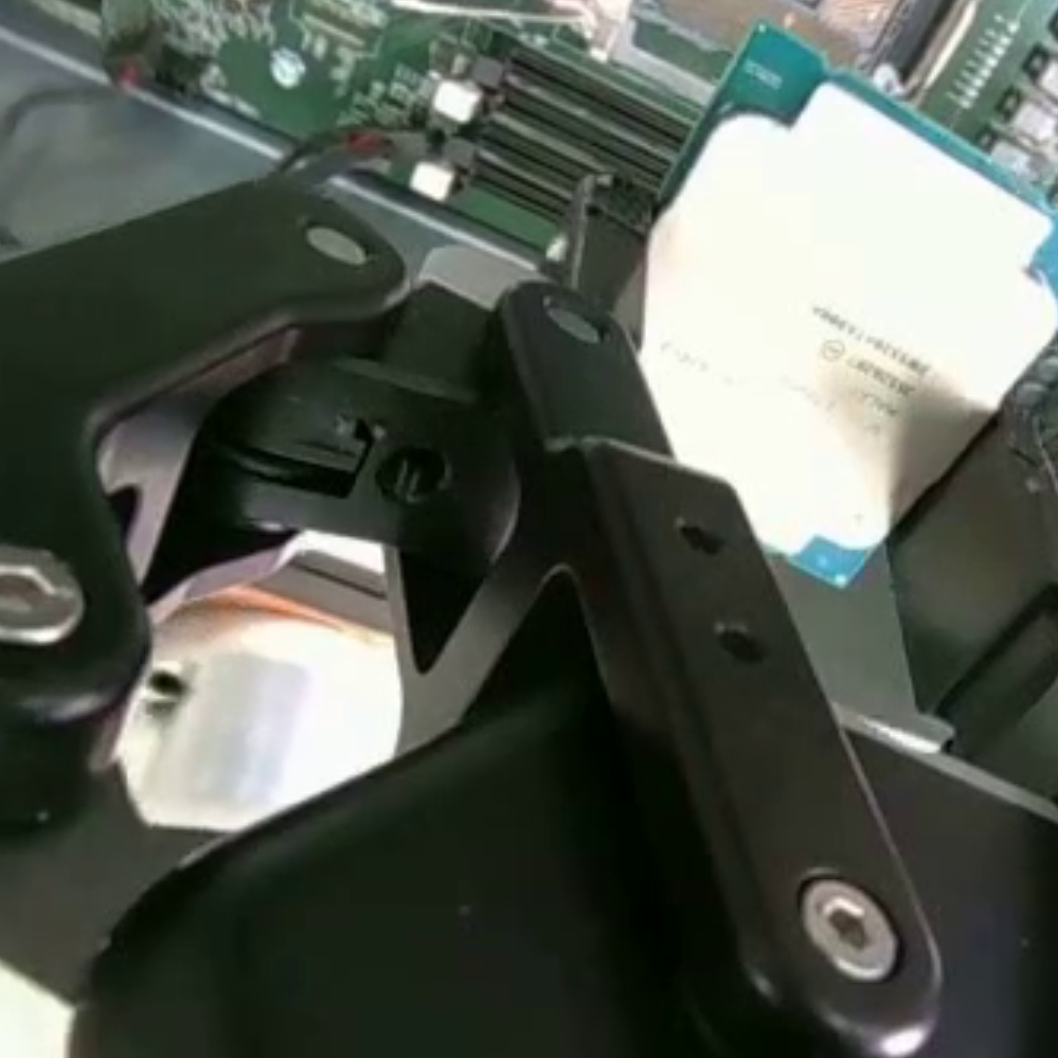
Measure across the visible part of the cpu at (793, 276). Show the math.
Real span ≈ 4.5 cm
Edge pixels: (676, 182), (981, 427)
Apparent span = √((981 − 676)² + (427 − 182)²) = 391 px
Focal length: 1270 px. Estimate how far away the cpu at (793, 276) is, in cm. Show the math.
Depth = focal length × real span ÷ apparent span = 1270 × 4.5 ÷ 391 = 14.6 cm
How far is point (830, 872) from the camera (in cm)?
6.3
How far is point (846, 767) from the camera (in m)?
0.07
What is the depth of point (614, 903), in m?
0.06
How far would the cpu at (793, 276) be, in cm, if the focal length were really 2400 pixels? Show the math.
Depth = focal length × real span ÷ apparent span = 2400 × 4.5 ÷ 391 = 27.6 cm
